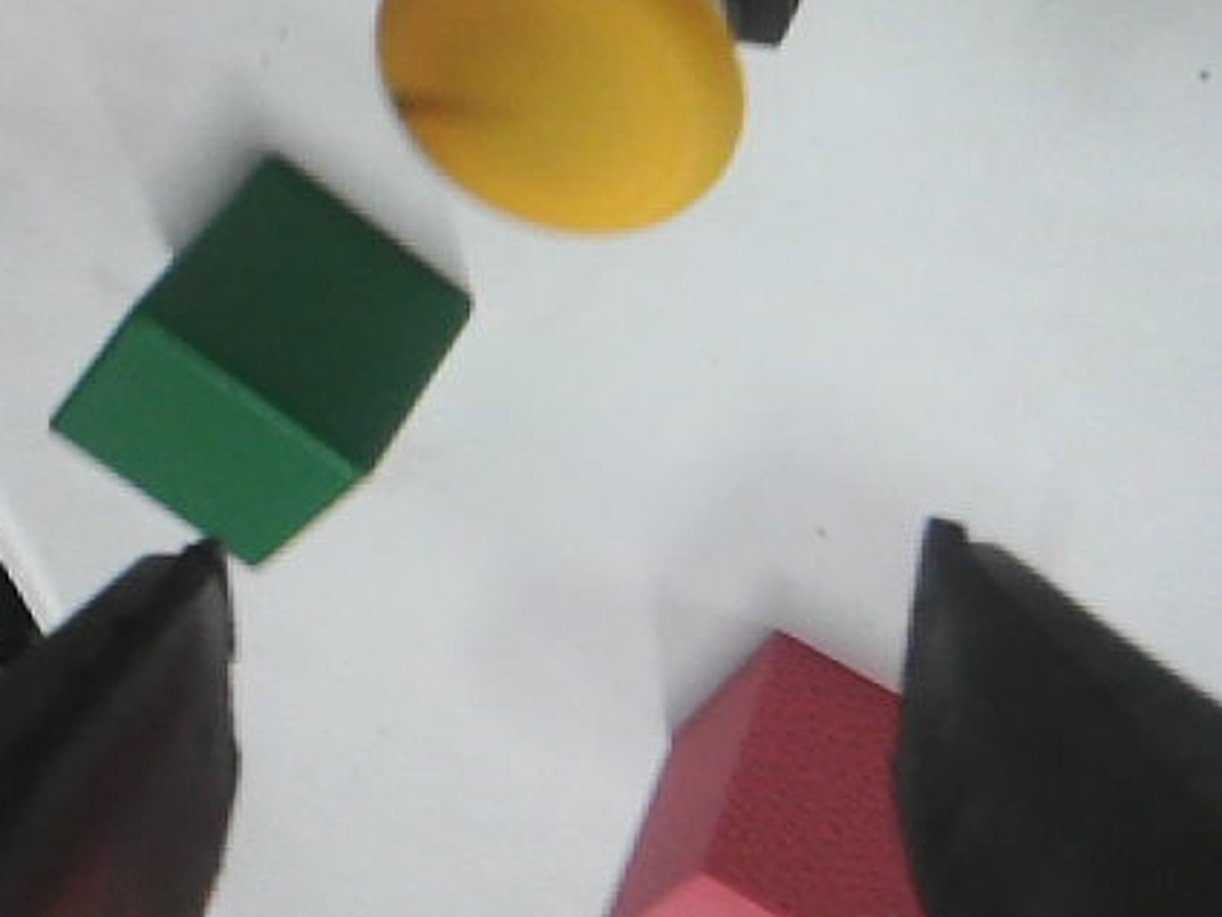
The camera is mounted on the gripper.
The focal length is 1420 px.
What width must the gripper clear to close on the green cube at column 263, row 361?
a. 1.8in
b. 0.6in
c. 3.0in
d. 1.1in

a.

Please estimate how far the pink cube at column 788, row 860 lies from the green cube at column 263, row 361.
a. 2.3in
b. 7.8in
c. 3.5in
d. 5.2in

d.

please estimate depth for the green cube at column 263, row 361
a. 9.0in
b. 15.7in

a.

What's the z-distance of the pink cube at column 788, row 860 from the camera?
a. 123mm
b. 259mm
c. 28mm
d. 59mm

b.

